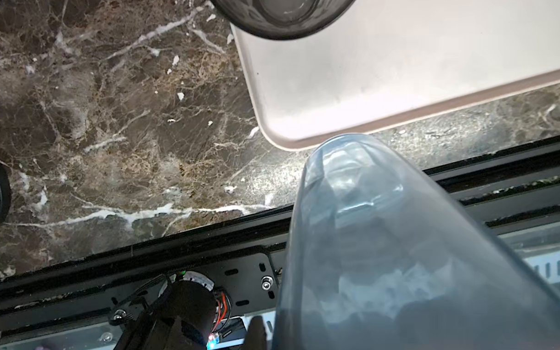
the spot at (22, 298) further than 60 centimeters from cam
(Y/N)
N
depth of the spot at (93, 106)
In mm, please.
about 296 millimeters
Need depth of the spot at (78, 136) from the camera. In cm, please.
about 30.7 centimeters
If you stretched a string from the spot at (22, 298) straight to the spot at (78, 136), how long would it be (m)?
about 0.221 meters
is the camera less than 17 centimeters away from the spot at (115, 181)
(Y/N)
N
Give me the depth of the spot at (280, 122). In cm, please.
about 29.3 centimeters
